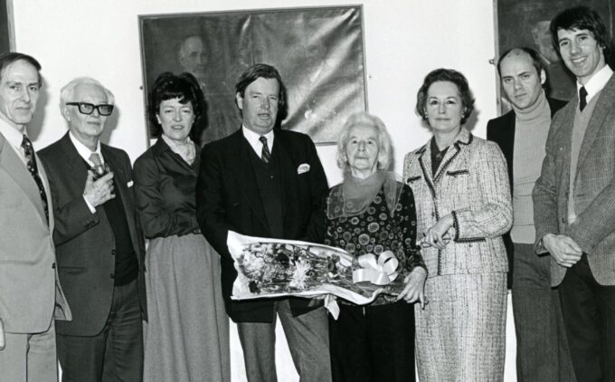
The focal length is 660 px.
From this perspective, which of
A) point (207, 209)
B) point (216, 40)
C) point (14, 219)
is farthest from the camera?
point (216, 40)

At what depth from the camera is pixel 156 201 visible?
3.50 m

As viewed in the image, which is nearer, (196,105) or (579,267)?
(579,267)

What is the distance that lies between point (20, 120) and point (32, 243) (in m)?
0.59

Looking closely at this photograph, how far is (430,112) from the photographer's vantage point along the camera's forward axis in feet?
11.0

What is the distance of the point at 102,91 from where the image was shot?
349cm

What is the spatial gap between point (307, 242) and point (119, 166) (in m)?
1.14

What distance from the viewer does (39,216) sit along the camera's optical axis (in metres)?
2.90

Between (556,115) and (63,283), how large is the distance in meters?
2.55

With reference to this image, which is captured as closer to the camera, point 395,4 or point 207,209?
point 207,209

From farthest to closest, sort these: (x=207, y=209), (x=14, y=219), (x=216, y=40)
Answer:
1. (x=216, y=40)
2. (x=207, y=209)
3. (x=14, y=219)

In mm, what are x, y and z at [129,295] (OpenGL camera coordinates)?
(-924, -543, -3443)

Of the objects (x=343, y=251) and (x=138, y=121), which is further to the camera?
(x=138, y=121)

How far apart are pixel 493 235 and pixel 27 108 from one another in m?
2.26

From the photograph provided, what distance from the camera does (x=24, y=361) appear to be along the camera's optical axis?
2.76m

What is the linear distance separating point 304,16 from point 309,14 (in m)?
0.04

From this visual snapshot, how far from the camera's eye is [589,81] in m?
2.97

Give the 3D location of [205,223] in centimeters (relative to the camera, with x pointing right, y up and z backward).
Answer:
(-51, -16, -331)

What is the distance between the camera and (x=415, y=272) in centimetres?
314

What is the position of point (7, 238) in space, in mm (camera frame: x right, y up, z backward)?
(-1251, -198, -2764)

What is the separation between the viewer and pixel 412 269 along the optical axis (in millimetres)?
3186

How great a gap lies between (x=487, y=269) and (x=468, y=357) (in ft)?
1.39

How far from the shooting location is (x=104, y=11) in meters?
4.74
